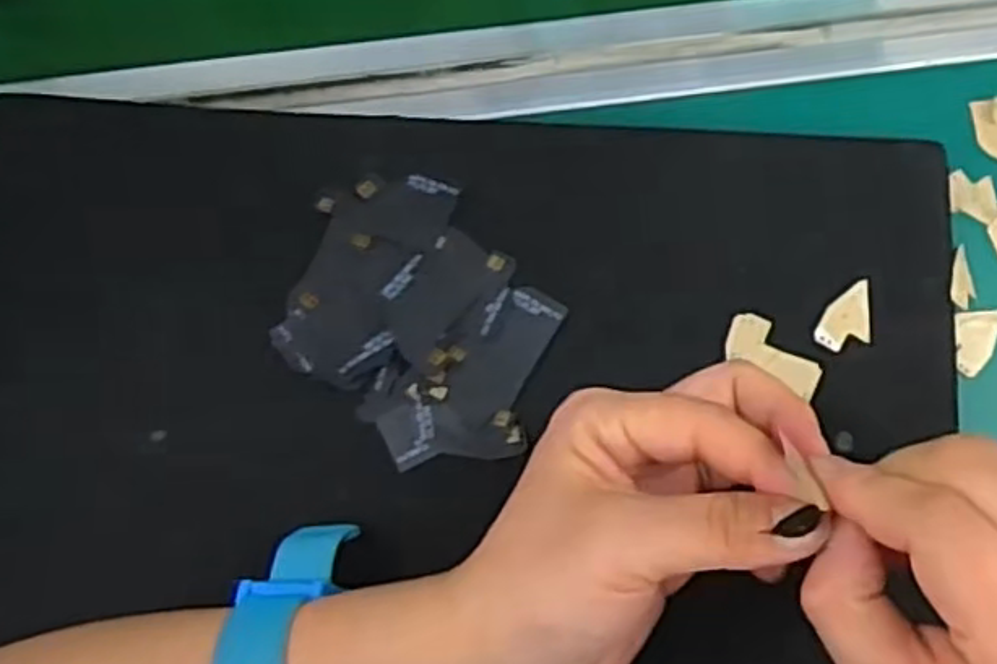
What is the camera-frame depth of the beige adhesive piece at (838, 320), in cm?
34.0
